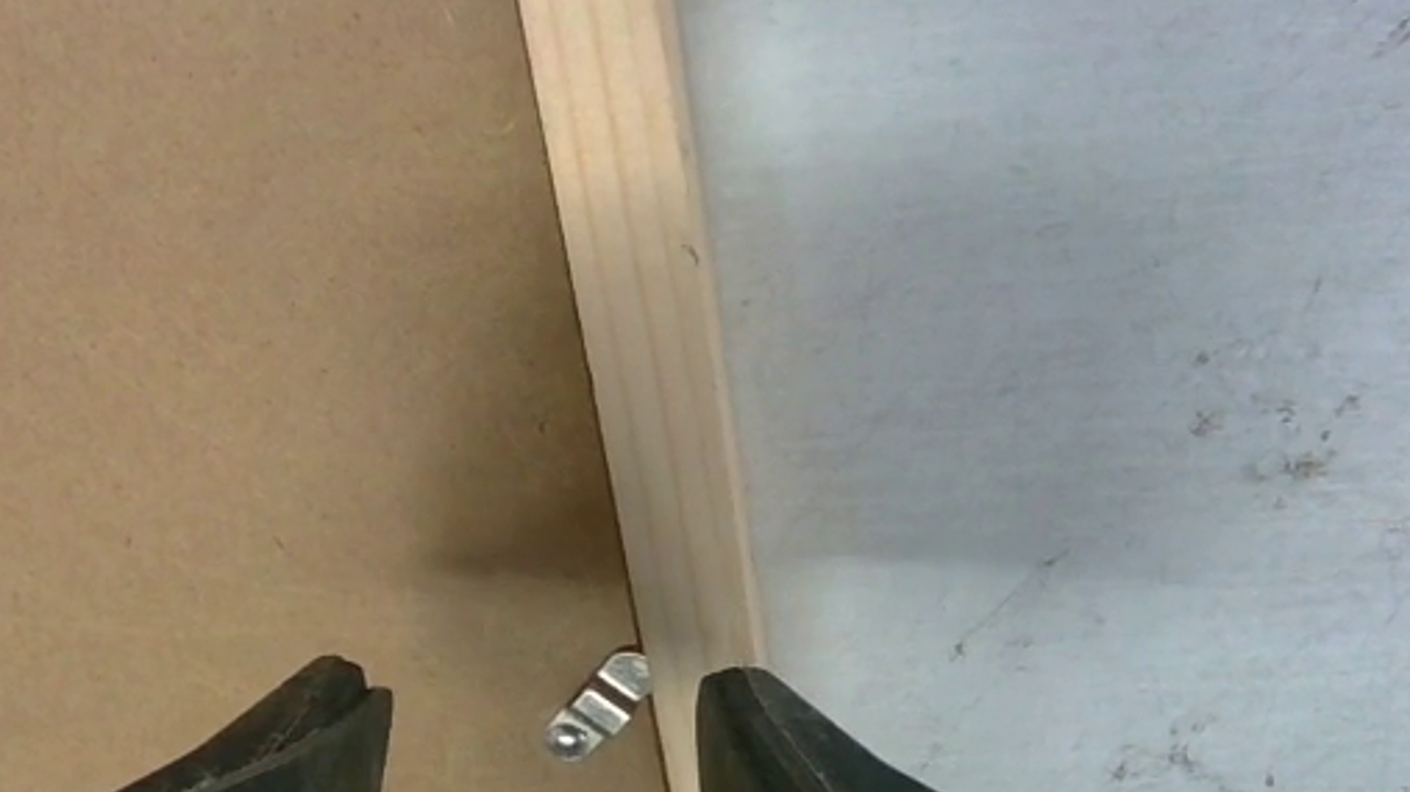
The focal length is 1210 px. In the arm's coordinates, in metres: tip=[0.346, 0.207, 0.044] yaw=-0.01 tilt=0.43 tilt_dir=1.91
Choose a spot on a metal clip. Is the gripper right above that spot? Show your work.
Metal clip: pixel (596, 710)
Where the gripper would land: (565, 579)
Error right in the image ≈ 0.004 m
Error up in the image ≈ -0.022 m
Image right, in the arm's axes = (cos(yaw), sin(yaw)) = (cos(-0.01), sin(-0.01)) = (1.000, -0.010)
Image up, in the arm's axes = (-sin(yaw), cos(yaw)) = (0.010, 1.000)
Move = error right · image right + error up · image up = 0.004 · (1.000, -0.010) + (-0.022) · (0.010, 1.000) = (0.004, -0.022) m
New position = tip + move = (0.346, 0.207) + (0.004, -0.022) = (0.350, 0.185) m
Distance to move = √(0.004² + (-0.022)²) = 0.022 m
Lined up (within 0.02 m)? 0.022 ≥ 0.02, so no
